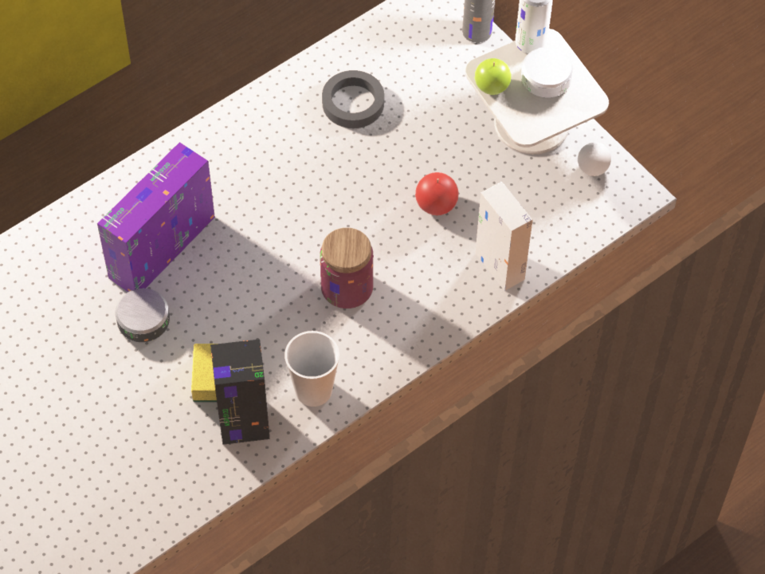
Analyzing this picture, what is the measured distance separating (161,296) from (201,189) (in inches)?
7.24

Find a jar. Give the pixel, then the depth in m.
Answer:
(347, 268), 3.097 m

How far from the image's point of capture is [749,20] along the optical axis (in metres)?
4.605

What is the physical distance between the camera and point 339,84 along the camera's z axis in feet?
11.215

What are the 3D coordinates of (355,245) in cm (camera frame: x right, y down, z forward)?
(-4.2, -6.5, 311.8)

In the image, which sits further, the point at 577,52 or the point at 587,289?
the point at 577,52

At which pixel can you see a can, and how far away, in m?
[547, 72], 3.272 m

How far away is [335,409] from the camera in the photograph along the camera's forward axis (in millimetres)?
3104

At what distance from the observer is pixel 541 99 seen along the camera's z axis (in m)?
3.287

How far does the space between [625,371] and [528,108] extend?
58.8 cm

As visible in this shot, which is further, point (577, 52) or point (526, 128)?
point (577, 52)

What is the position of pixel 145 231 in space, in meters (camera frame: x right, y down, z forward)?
(-0.373, -0.087, 3.100)

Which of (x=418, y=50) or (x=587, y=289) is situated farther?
(x=587, y=289)

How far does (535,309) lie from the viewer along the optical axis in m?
4.190

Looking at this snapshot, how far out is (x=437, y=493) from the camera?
2.722 meters

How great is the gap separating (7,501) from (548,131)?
3.461 feet

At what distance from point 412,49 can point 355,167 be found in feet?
0.893

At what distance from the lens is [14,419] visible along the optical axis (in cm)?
309.0

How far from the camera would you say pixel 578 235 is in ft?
10.753
